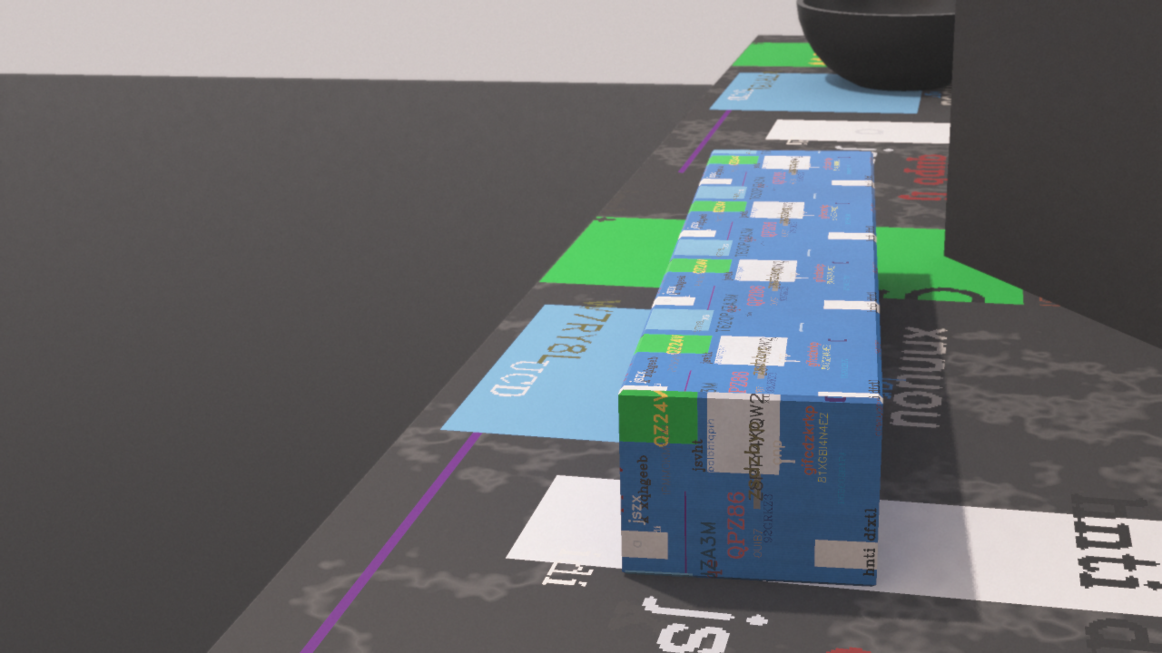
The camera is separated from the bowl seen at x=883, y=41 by 68.7 centimetres.
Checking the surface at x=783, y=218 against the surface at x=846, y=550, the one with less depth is the surface at x=846, y=550.
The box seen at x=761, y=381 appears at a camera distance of 27.8 centimetres.
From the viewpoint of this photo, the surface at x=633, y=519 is 28.3 centimetres away.
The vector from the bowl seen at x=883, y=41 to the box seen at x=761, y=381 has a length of 44.1 centimetres.
